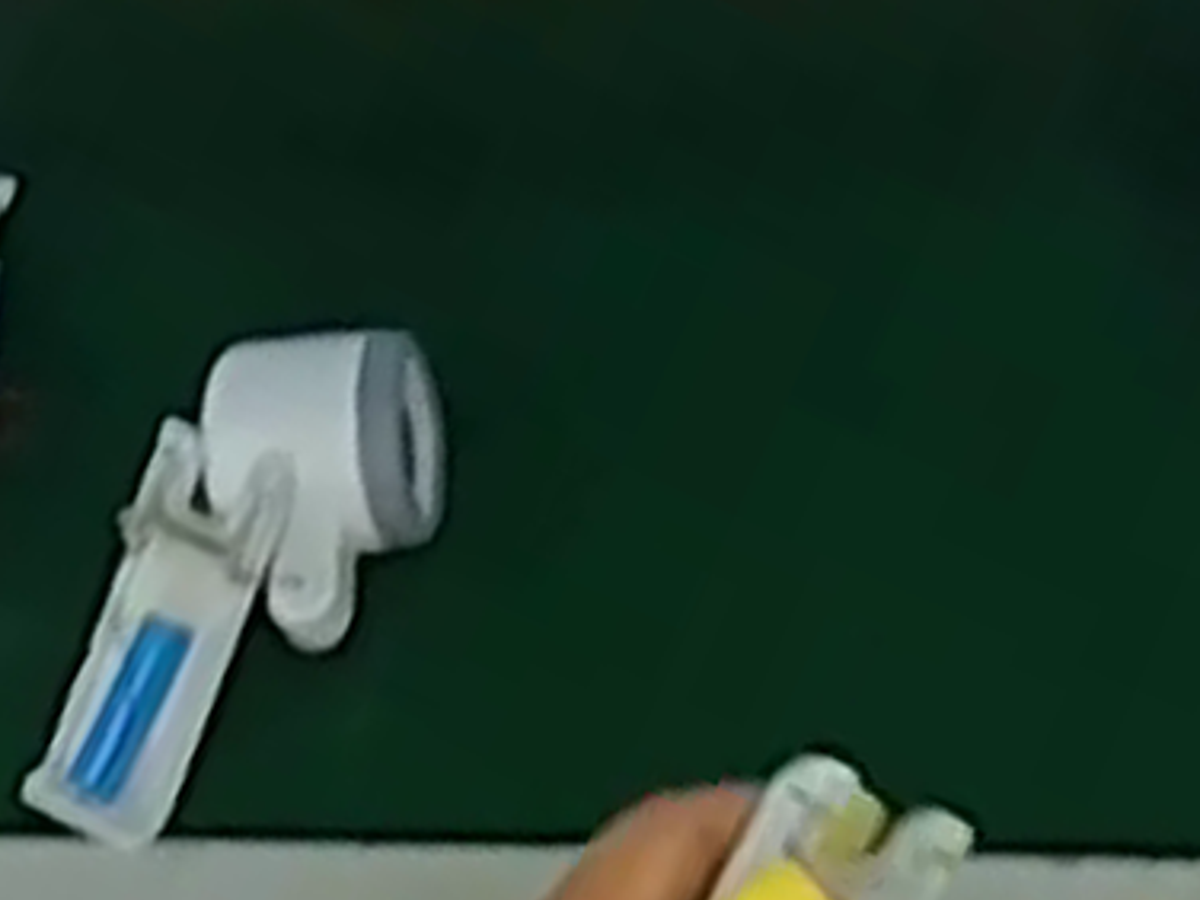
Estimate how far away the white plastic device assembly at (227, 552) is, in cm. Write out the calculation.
Endpoints: (415, 340), (21, 802)
Physical size ~ 16.2 cm
Size in pixels = sqrt((415 - 21)**2 + (802 - 340)**2) = 607 px
Focal length ~ 2380 px
Distance = focal length * physical size / size in pixels = 2380 * 16.2 / 607 = 63.5 cm
